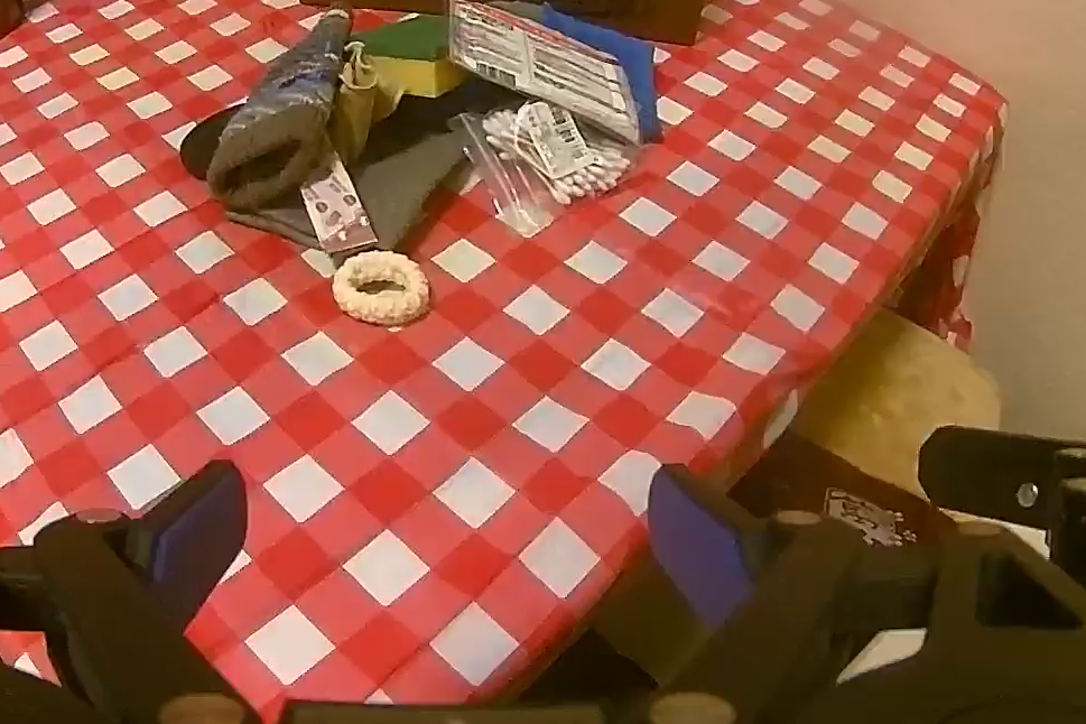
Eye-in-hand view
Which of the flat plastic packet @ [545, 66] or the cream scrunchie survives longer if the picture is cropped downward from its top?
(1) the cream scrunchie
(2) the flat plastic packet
1

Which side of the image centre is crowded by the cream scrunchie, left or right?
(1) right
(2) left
2

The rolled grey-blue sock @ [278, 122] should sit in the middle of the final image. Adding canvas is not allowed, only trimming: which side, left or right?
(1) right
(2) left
1

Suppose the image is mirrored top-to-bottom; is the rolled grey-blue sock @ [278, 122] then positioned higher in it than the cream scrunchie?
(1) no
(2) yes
1

